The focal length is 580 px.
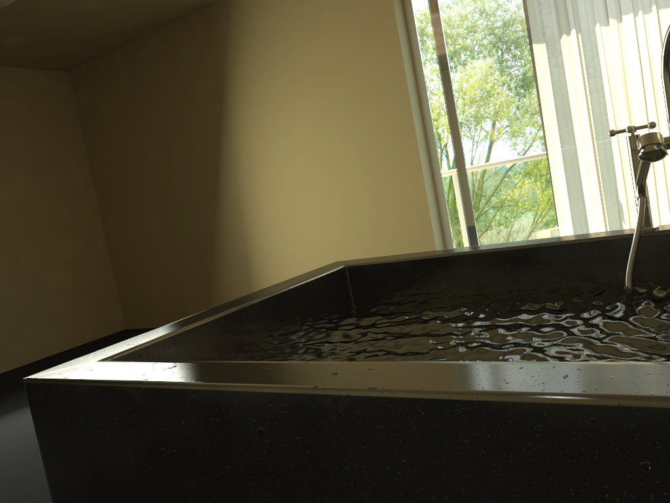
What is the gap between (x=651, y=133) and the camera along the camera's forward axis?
1.17m

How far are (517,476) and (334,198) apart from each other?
388 centimetres

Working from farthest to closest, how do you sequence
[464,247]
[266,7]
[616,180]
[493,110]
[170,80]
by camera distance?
[170,80]
[266,7]
[493,110]
[616,180]
[464,247]

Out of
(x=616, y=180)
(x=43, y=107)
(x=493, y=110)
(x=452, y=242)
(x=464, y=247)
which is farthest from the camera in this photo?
(x=43, y=107)

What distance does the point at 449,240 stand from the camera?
4.14 meters

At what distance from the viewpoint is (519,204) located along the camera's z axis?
3.84 metres

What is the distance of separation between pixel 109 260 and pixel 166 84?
1.97 metres

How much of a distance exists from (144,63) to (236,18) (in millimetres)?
1142

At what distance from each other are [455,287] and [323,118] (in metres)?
2.94

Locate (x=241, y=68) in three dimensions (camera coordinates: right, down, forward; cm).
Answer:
(-75, -140, 466)

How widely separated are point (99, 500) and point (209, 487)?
28 cm

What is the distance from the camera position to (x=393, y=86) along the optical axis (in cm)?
399

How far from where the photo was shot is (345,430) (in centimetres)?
67

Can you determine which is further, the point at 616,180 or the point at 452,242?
the point at 452,242

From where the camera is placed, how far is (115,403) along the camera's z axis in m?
0.90

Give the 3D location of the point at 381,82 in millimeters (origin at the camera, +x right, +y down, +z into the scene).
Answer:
(321, -1115, 4036)

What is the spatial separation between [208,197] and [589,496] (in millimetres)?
4790

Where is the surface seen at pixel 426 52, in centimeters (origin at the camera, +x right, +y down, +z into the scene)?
(63, -131, 401)

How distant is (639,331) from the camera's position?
1.02m

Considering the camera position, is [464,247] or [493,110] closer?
[464,247]

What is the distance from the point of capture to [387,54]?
3.98 meters

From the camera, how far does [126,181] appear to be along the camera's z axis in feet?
18.4

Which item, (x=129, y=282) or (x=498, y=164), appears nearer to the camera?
(x=498, y=164)
